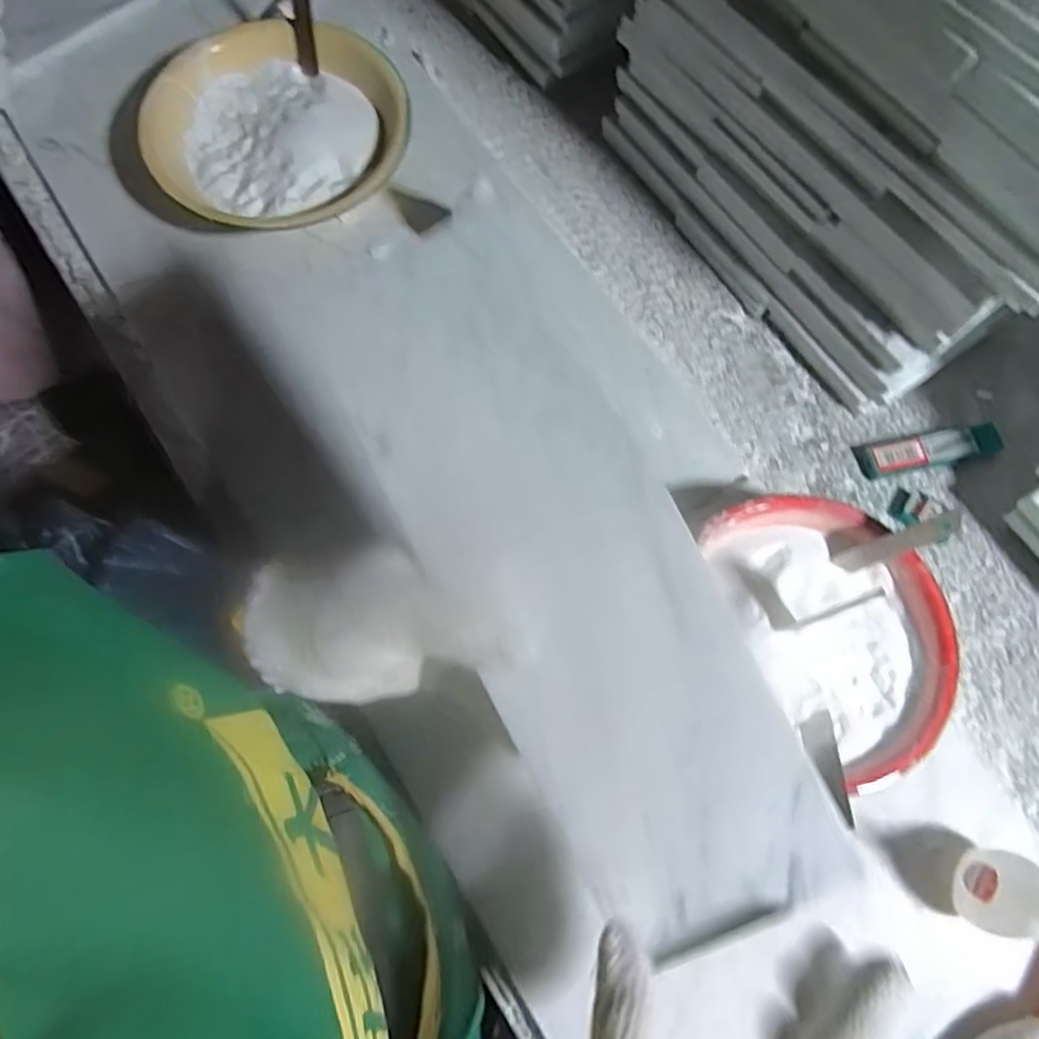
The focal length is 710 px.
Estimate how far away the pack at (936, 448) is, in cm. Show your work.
Endpoints: (857, 464), (1000, 436)
Real span: about 10.4 cm
Span in the image = sqrt((1000 - 857)^2 + (464 - 436)^2) = 146 px
Distance from the camera = focal length * real span / span in the image = 710 * 10.4 / 146 = 50.6 cm
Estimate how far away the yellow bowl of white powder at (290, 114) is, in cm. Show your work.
Endpoints: (136, 116), (409, 114)
Real span: about 20.2 cm
Span in the image = sqrt((409 - 136)^2 + (116 - 114)^2) = 273 px
Distance from the camera = focal length * real span / span in the image = 710 * 20.2 / 273 = 52.5 cm
